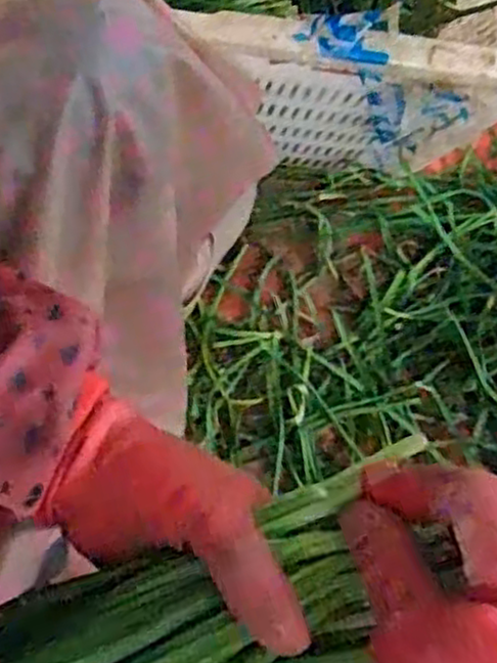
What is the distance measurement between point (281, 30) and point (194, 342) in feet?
1.264

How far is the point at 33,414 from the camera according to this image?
30.4 centimetres

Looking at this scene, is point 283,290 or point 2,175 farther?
point 283,290

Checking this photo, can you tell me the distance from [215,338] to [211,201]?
232 millimetres

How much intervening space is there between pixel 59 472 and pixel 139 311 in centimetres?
31.5

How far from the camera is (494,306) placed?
2.643 ft

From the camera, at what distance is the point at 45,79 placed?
1.246ft

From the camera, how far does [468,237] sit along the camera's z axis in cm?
82.2

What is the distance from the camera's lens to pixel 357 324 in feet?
2.693

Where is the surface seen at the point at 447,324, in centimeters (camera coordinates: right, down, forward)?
(20.6, -1.4, 81.4)

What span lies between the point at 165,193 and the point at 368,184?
40.2 centimetres

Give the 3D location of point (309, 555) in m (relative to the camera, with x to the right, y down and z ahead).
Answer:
(0.021, 0.083, 0.308)

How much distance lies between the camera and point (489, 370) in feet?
2.637

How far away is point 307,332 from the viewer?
2.679ft

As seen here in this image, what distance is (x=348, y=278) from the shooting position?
825 mm

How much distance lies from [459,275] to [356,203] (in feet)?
0.437

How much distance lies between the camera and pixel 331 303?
2.700 ft

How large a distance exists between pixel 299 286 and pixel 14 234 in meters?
0.451

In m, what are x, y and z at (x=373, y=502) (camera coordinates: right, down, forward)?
(0.046, 0.063, 0.307)
